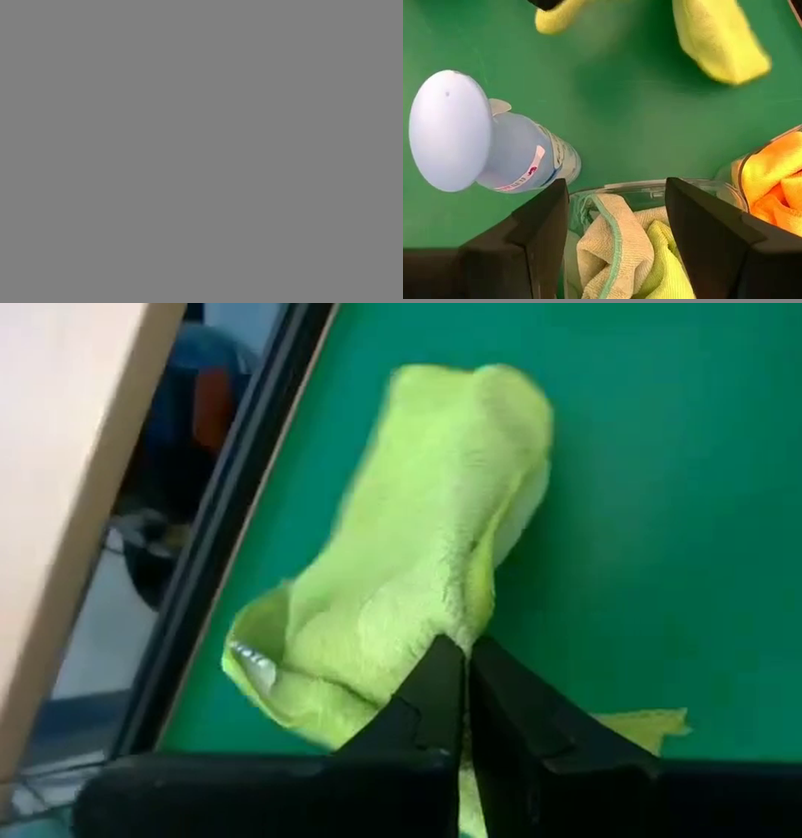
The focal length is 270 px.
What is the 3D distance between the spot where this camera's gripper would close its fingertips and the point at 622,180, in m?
0.242

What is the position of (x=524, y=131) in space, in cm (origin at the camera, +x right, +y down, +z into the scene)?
(-5.0, -1.1, 16.9)

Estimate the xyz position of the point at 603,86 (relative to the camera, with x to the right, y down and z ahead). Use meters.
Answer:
(0.001, -0.086, 0.368)

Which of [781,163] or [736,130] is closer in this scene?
[781,163]

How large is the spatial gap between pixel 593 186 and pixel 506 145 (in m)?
0.212

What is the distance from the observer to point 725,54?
12.00 inches

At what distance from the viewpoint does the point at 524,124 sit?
174mm

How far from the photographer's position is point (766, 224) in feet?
0.227

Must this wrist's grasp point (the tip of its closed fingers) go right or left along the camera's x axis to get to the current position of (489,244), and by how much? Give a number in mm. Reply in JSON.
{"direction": "left", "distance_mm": 30}

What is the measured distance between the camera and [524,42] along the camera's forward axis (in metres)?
0.387

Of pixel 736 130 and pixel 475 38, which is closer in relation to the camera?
pixel 736 130

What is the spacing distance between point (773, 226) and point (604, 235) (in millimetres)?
202

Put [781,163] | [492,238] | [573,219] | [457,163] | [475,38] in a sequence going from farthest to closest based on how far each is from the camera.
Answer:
[475,38]
[573,219]
[781,163]
[457,163]
[492,238]

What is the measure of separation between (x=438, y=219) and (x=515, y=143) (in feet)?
0.956

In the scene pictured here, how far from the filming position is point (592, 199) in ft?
0.943

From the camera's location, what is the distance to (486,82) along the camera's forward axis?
15.14 inches

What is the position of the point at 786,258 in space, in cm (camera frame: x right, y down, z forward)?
(3.3, 2.0, 5.0)

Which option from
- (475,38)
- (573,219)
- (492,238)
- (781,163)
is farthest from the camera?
(475,38)

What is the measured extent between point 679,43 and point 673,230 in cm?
32.8

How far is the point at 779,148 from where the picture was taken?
0.271 metres

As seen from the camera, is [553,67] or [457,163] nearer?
[457,163]

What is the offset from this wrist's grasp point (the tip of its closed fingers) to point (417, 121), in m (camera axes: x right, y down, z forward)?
(-0.093, -0.032, 0.014)

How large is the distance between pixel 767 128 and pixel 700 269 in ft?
1.055

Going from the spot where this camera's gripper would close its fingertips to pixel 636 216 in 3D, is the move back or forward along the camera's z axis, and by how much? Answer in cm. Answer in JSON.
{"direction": "forward", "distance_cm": 16.7}

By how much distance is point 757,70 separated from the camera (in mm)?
337

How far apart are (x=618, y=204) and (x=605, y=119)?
137 millimetres

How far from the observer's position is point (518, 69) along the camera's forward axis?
383 mm
